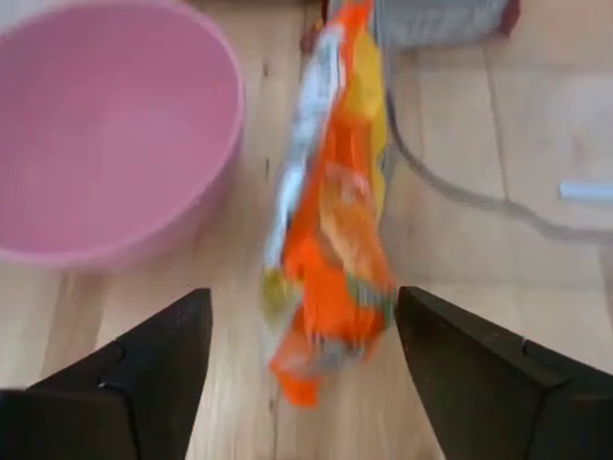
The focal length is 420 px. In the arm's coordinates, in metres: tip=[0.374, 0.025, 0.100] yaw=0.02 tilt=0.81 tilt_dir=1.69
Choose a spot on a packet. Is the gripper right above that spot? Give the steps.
Packet: pixel (333, 217)
Spot straight below the gripper: (311, 306)
Gap right in the picture ~ 0.007 m
Gap up in the picture ~ 0.025 m
Picture right, in the arm's axes = (cos(yaw), sin(yaw)) = (cos(0.02), sin(0.02)) = (1.000, 0.020)
Picture up, in the arm's axes = (-sin(yaw), cos(yaw)) = (-0.020, 1.000)
Move = gap right * picture right + gap up * picture up = 0.007 * (1.000, 0.020) + 0.025 * (-0.020, 1.000) = (0.007, 0.025) m
Target = tip + move = (0.374, 0.025) + (0.007, 0.025) = (0.381, 0.050) m
Length of the move = sqrt(0.007**2 + 0.025**2) = 0.026 m
Lined up (within 0.02 m)? 0.026 >= 0.02, so no
